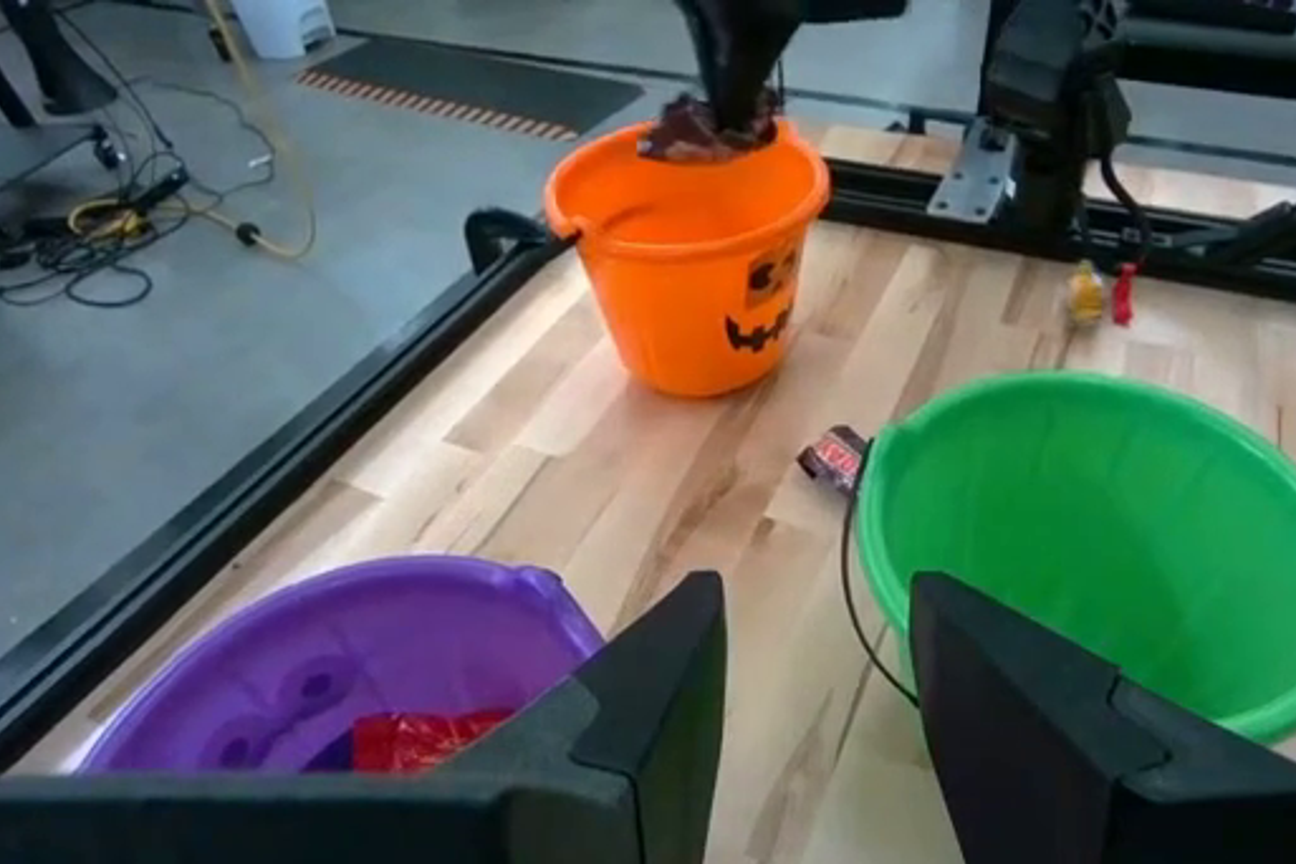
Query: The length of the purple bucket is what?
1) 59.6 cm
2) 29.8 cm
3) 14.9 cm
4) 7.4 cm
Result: 3)
